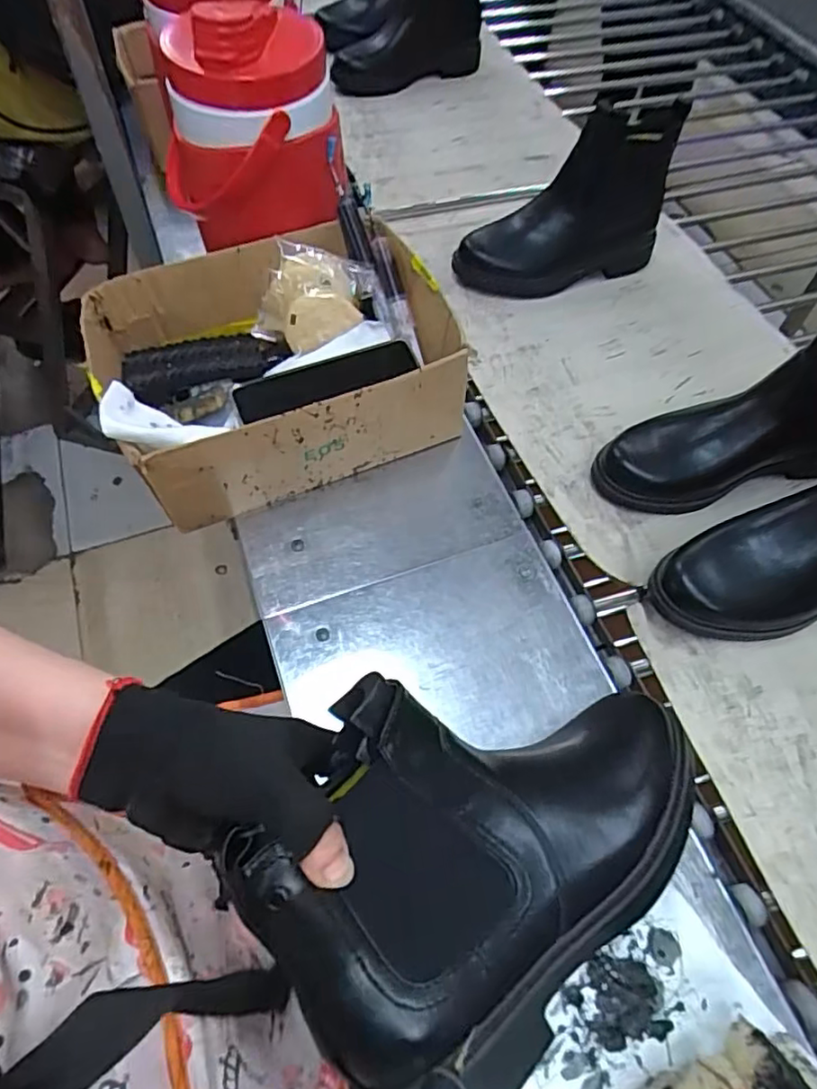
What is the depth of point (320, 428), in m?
0.488
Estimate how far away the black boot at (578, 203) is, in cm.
67.9
